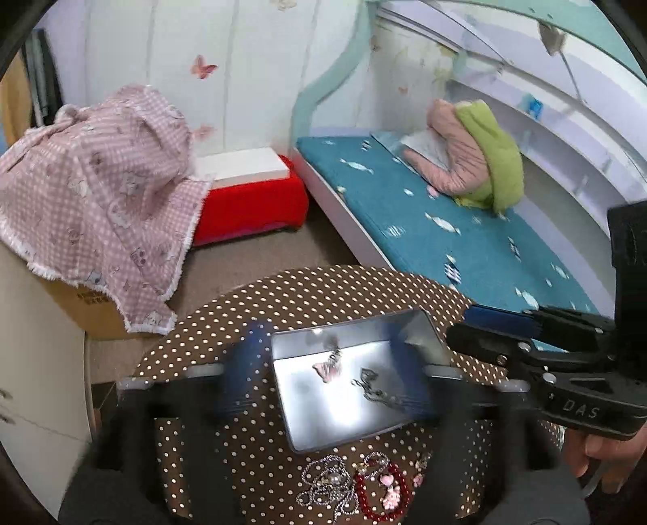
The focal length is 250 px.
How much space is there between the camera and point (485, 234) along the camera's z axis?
98.2 centimetres

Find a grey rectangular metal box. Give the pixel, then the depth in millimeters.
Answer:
(409, 335), 231 millimeters

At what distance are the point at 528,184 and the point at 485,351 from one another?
1663 mm

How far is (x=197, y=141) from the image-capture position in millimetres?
1064

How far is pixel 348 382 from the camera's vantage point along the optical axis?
0.22 metres

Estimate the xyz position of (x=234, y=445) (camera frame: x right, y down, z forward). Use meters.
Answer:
(-0.079, 0.164, 0.164)

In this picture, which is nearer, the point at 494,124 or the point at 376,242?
the point at 376,242

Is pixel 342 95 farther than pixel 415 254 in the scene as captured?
Yes

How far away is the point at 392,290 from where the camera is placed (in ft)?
1.03

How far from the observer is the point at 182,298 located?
984 millimetres

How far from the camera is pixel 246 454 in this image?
160 mm

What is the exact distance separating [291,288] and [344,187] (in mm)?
805

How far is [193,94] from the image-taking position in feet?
2.87

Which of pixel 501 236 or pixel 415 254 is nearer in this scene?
pixel 415 254

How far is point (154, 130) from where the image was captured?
65.5 centimetres

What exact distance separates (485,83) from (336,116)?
3.670 ft

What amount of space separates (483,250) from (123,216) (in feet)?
4.17

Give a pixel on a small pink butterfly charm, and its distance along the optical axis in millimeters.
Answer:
[328, 370], 226 millimeters

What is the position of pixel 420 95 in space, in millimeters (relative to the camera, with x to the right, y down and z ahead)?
(679, -1151, 1360)

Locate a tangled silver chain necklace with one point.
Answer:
[324,485]
